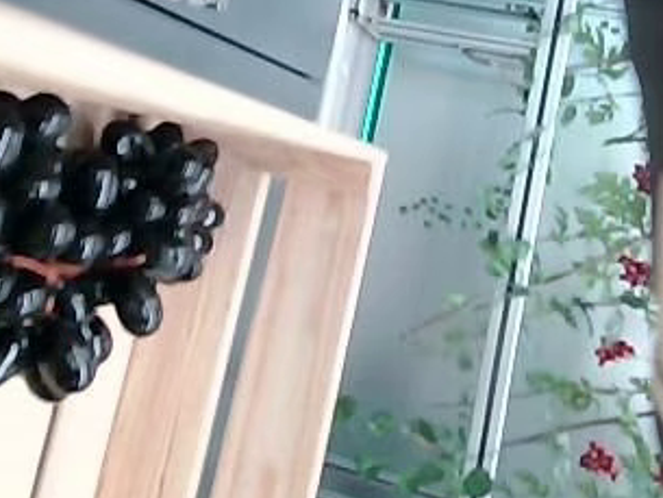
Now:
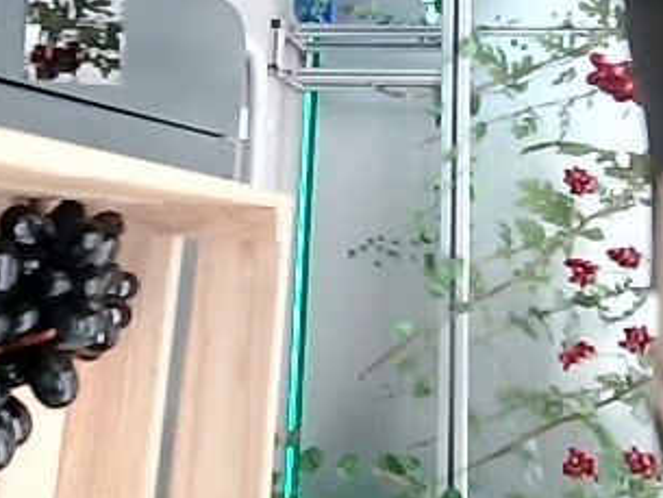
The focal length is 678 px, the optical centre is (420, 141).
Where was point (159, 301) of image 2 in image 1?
[241, 234]
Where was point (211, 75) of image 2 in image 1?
[308, 5]
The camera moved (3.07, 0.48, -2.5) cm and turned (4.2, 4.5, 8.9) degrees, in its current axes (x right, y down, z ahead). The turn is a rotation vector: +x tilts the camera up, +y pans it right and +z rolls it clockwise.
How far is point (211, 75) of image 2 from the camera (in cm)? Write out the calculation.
Same point in image 1: (308, 5)
Lens distortion: small
Corrected for the turn = (308, 5) rotated by (-4.2, -4.5, -8.9) degrees = (238, 77)
Disparity in x = 238 − 211 = 27 px
Pixels from centre = 238 − 420 = -182 px
Depth = (focal length × move right − pixels from centre × move ahead) / disparity = (678 × 3.07 − (-182) × (-2.5)) / 27 = (2081.46 − 455) / 27 = 1626.46 / 27 = 60.2 cm
